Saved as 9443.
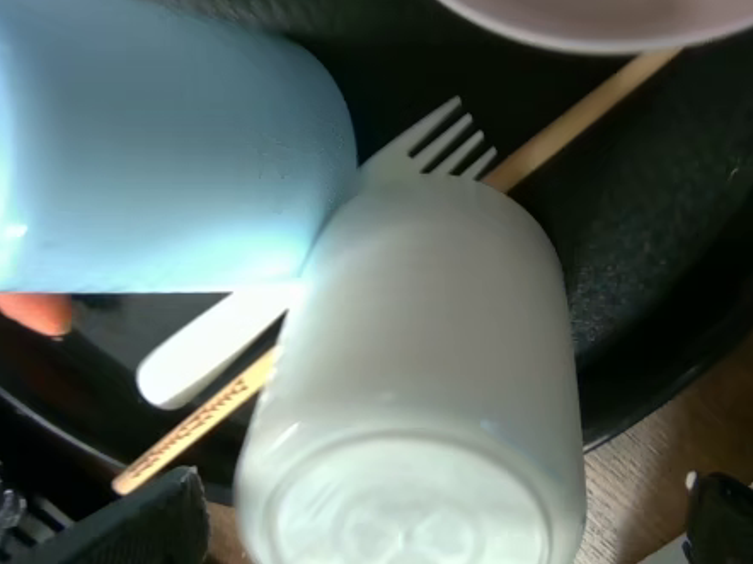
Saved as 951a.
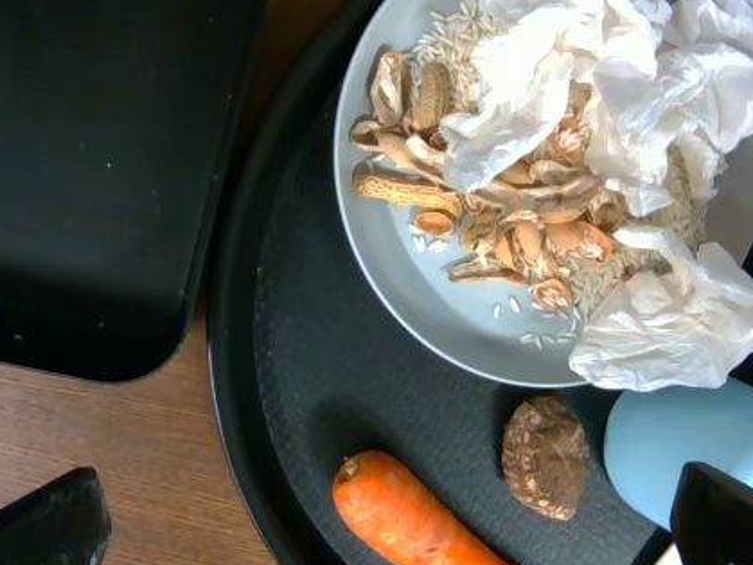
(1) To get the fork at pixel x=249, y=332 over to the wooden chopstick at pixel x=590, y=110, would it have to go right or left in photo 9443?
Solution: right
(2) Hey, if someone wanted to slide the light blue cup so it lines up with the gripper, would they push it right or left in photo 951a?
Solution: left
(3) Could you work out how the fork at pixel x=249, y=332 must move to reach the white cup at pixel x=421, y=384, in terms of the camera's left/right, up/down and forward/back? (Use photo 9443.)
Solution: 0.064 m to the right, 0.001 m down and 0.105 m back
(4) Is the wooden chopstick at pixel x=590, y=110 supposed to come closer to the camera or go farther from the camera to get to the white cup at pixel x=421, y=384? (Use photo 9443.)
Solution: closer
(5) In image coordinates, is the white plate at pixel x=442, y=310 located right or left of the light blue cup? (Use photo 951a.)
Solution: left
